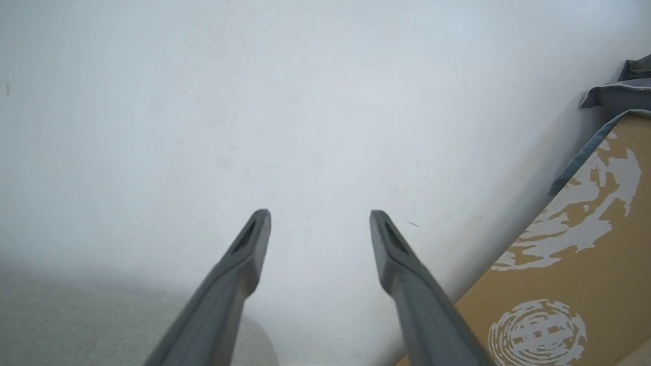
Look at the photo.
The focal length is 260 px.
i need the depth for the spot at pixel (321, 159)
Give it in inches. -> 16
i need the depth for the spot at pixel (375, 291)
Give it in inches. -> 23
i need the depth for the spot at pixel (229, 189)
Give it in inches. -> 16
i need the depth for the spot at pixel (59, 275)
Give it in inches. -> 16
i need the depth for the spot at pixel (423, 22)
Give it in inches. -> 14
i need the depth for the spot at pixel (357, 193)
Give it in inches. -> 18
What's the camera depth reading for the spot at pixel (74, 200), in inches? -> 14
